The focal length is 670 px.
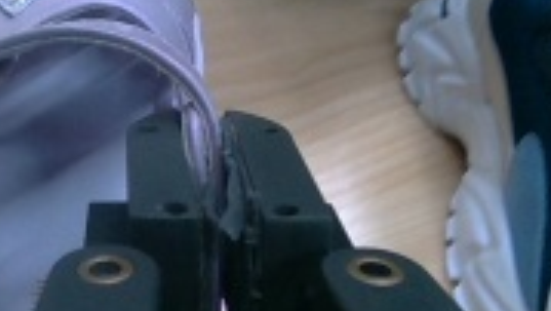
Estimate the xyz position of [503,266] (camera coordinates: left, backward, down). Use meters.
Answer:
(-0.077, -0.246, 0.039)

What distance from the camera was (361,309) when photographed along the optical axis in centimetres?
7.2

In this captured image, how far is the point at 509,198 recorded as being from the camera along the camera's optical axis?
0.835 ft

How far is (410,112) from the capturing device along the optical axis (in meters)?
0.319

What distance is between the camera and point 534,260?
0.237 m

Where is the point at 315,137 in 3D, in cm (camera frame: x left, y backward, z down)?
(-1.5, -28.6, -0.8)

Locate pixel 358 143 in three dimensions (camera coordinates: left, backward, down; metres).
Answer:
(-0.034, -0.293, -0.005)

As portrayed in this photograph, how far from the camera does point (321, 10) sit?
13.51 inches

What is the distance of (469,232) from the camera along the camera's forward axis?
0.264 metres

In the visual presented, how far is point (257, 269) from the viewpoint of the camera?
3.34 inches

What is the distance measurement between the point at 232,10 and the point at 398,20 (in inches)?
3.68

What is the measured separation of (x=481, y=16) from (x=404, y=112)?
51mm

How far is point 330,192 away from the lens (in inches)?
10.61

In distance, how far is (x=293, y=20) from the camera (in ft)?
1.084

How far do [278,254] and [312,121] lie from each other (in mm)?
209
